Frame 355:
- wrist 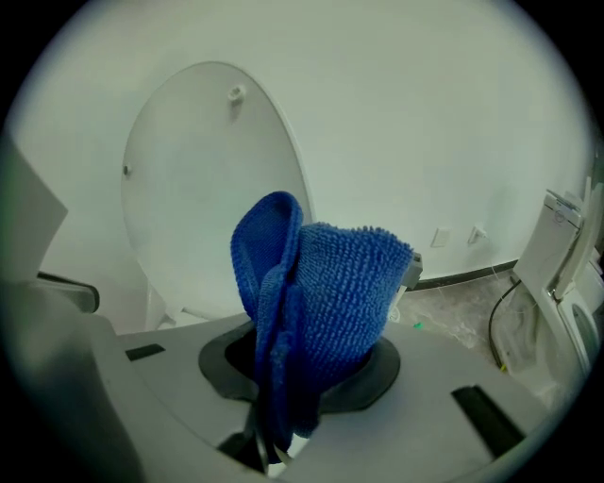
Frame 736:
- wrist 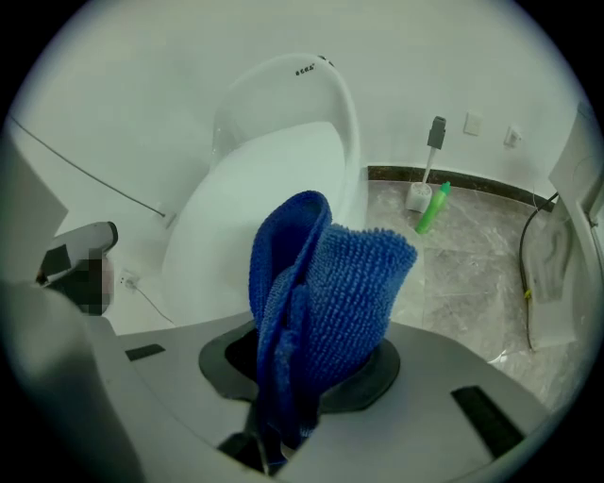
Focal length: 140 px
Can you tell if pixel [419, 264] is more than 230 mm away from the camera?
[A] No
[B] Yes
[B]
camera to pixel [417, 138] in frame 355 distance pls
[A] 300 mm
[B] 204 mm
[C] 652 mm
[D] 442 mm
[A]
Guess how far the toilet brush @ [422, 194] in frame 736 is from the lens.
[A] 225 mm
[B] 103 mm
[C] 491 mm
[C]
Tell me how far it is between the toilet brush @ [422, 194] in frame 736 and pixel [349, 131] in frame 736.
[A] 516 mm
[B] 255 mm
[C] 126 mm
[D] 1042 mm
[A]
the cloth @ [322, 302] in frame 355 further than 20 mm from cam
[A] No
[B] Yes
[B]
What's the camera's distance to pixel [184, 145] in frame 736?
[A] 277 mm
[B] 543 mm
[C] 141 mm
[B]
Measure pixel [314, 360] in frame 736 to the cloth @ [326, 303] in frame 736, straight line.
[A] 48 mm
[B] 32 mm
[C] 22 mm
[B]
